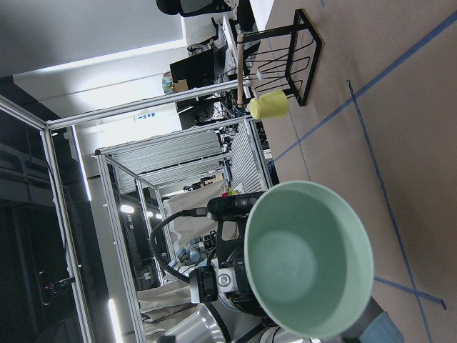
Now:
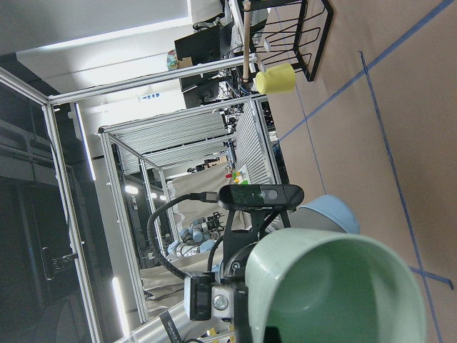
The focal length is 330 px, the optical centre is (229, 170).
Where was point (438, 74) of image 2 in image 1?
[420, 105]
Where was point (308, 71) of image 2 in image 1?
[299, 96]
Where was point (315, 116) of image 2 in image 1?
[308, 139]
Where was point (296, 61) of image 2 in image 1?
[288, 87]
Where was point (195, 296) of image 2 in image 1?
moved
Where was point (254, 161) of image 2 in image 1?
[250, 180]
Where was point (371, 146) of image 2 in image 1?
[362, 170]
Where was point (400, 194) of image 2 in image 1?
[391, 215]
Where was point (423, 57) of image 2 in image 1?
[406, 89]
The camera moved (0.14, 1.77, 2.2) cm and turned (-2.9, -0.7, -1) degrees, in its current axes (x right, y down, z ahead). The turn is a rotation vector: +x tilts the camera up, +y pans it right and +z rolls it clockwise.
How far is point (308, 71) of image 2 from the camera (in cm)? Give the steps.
Same point in image 1: (299, 96)
Lens distortion: small
Corrected for the turn = (299, 96) rotated by (2.9, 0.7, 1) degrees = (306, 79)
Parallax in y = 79 - 71 = 8 px, too small to triangulate
Estimated depth ~ 91.2 cm
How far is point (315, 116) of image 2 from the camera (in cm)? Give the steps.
Same point in image 1: (308, 139)
Lens distortion: small
Corrected for the turn = (308, 139) rotated by (2.9, 0.7, 1) degrees = (313, 123)
Parallax in y = 123 - 116 = 7 px, too small to triangulate
Estimated depth ~ 94.8 cm
